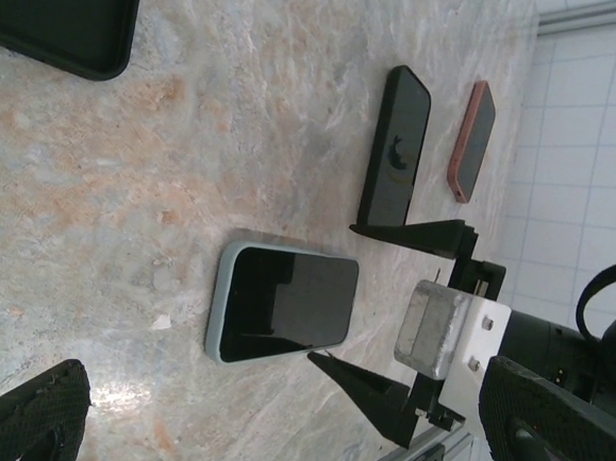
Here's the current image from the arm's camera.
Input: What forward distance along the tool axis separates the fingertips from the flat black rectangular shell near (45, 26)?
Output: 0.10 m.
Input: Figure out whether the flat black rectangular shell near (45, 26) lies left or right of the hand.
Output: Left.
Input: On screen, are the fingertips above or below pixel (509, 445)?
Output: Above.
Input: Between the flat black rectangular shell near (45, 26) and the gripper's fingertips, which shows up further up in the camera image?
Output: The flat black rectangular shell near (45, 26).
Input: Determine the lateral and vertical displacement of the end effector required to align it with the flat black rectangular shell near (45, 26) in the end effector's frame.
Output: Left by 0.09 m / up by 0.07 m.
